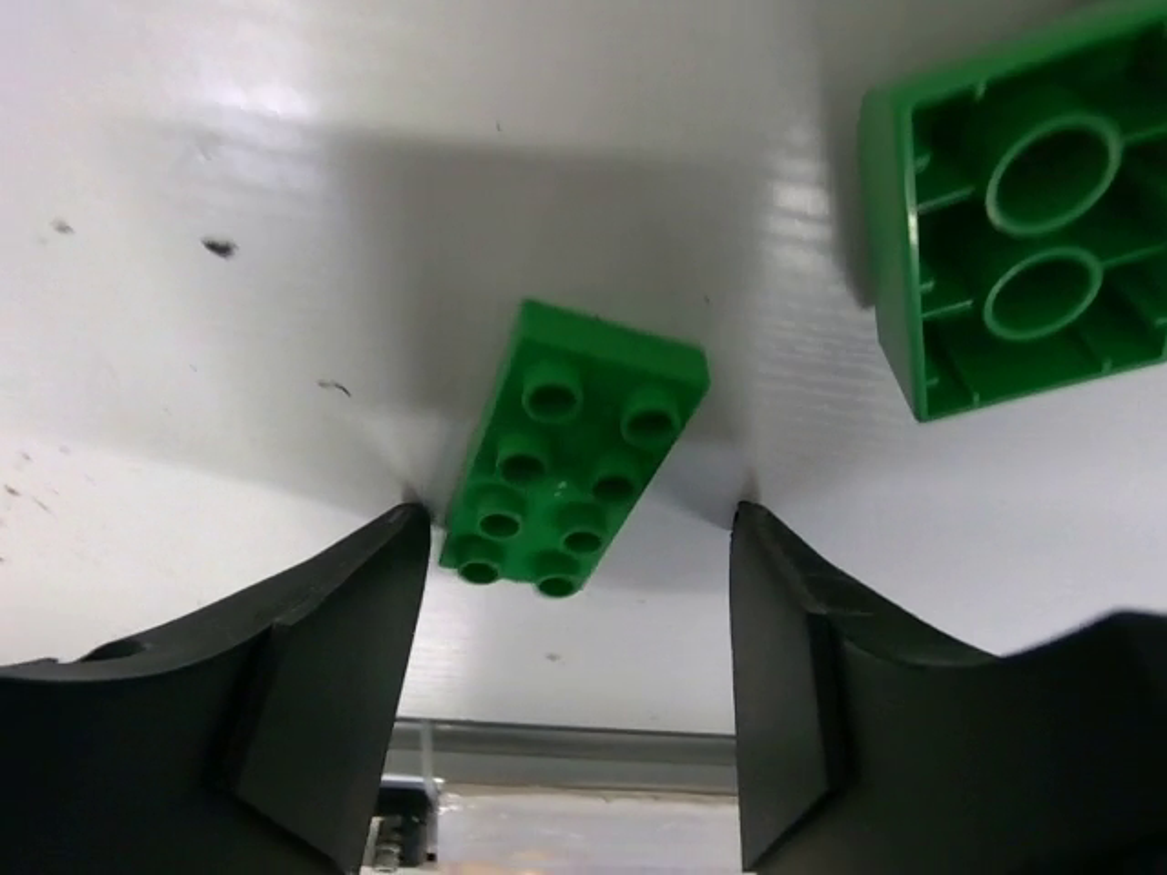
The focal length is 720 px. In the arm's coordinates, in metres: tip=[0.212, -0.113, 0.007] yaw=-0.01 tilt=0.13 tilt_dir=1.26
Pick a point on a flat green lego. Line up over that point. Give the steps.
Flat green lego: pixel (575, 452)
Where the gripper would land: (554, 524)
Gap right in the picture ~ 0.005 m
Gap up in the picture ~ 0.031 m
Picture right, in the arm's axes = (cos(yaw), sin(yaw)) = (cos(-0.01), sin(-0.01)) = (1.000, -0.010)
Picture up, in the arm's axes = (-sin(yaw), cos(yaw)) = (0.010, 1.000)
Move = gap right * picture right + gap up * picture up = 0.005 * (1.000, -0.010) + 0.031 * (0.010, 1.000) = (0.005, 0.031) m
Target = tip + move = (0.212, -0.113) + (0.005, 0.031) = (0.217, -0.082) m
Distance to move = sqrt(0.005**2 + 0.031**2) = 0.031 m
Lined up already (within 0.02 m)? 0.031 >= 0.02, so no
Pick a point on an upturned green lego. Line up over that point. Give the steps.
Upturned green lego: pixel (1022, 219)
Where the gripper would land: (554, 524)
Gap right in the picture ~ 0.054 m
Gap up in the picture ~ 0.079 m
Picture right, in the arm's axes = (cos(yaw), sin(yaw)) = (cos(-0.01), sin(-0.01)) = (1.000, -0.010)
Picture up, in the arm's axes = (-sin(yaw), cos(yaw)) = (0.010, 1.000)
Move = gap right * picture right + gap up * picture up = 0.054 * (1.000, -0.010) + 0.079 * (0.010, 1.000) = (0.055, 0.078) m
Target = tip + move = (0.212, -0.113) + (0.055, 0.078) = (0.267, -0.035) m
Distance to move = sqrt(0.055**2 + 0.078**2) = 0.095 m
Lined up already (within 0.02 m)? 0.095 >= 0.02, so no
